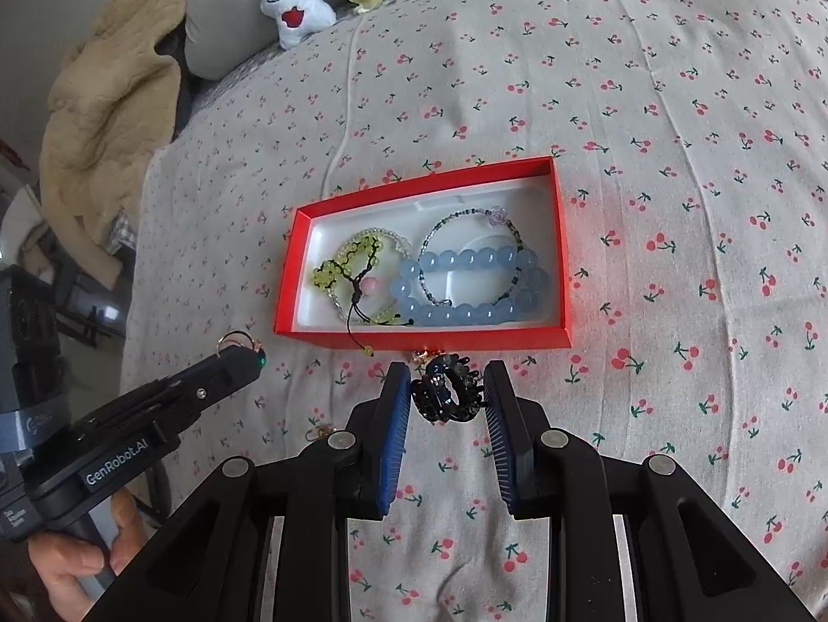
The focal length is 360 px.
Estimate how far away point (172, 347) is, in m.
0.328
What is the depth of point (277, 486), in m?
0.065
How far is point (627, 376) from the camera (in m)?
0.171
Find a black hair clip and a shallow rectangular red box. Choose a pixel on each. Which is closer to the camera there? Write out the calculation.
Black hair clip: at (432, 395), depth ≈ 11.6 cm
Shallow rectangular red box: at (403, 338), depth ≈ 18.8 cm
Comparison: 11.6 < 18.8
Closer to the camera: black hair clip
